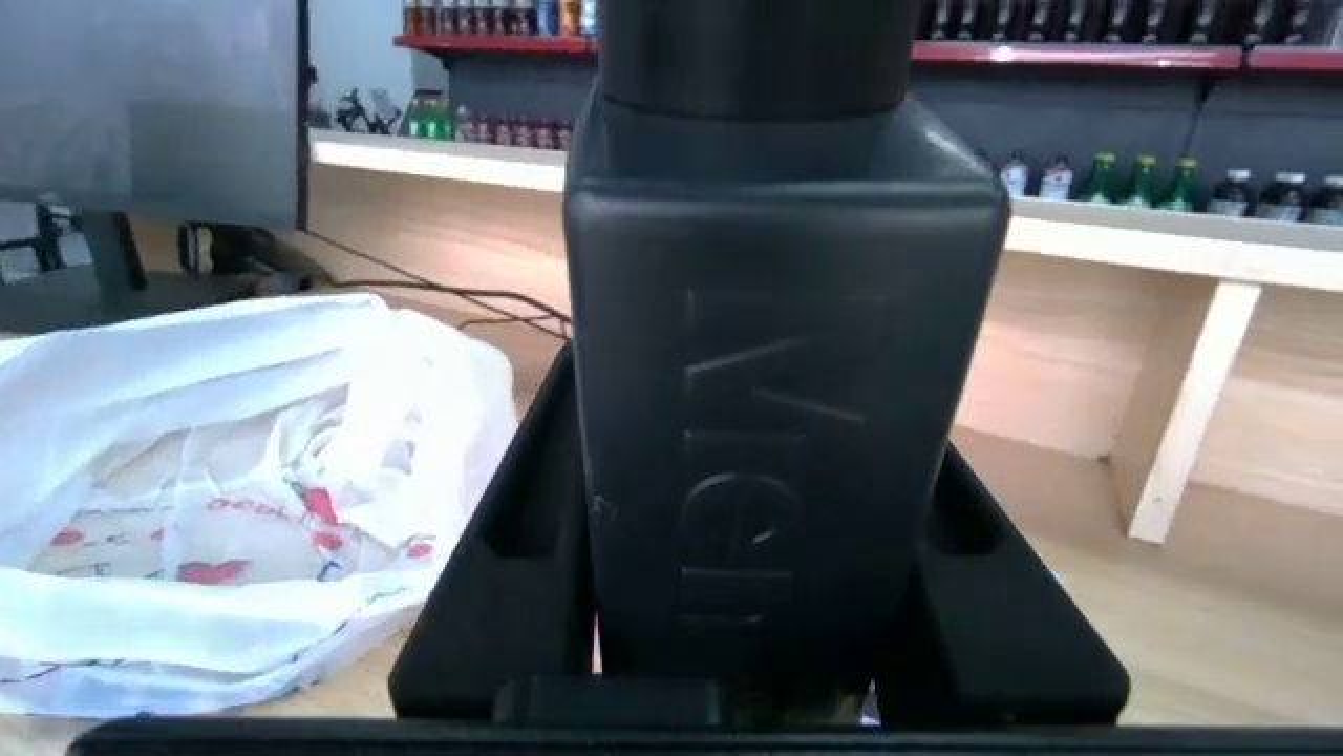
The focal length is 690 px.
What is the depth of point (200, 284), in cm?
75.1
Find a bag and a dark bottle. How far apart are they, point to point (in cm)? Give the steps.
Bag: pixel (254, 442), depth ≈ 45.1 cm
Dark bottle: pixel (762, 458), depth ≈ 6.7 cm
Gap across the image ≈ 28.4 cm
Depth gap = 45.1 − 6.7 = 38.4 cm
Total distance = √(gap across the image² + depth gap²) = √(28.4² + 38.4²) = 47.8 cm
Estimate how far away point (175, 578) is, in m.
0.337
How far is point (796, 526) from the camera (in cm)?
7.2
